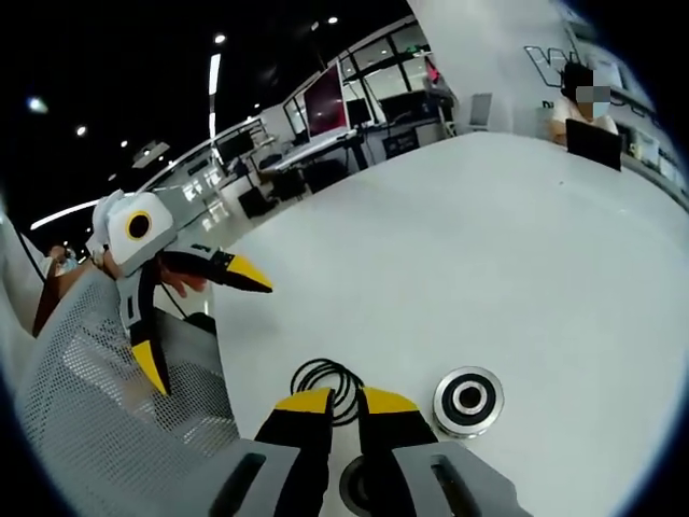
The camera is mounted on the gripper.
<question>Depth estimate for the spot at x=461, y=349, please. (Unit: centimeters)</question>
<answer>13.9</answer>
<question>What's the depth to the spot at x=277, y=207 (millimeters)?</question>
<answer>3422</answer>
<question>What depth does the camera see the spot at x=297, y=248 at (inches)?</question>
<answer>13.2</answer>
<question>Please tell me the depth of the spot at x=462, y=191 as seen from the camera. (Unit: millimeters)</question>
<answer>320</answer>
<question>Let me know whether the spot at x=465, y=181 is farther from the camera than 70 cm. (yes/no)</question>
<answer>no</answer>
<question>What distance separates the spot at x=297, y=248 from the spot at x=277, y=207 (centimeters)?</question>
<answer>342.8</answer>
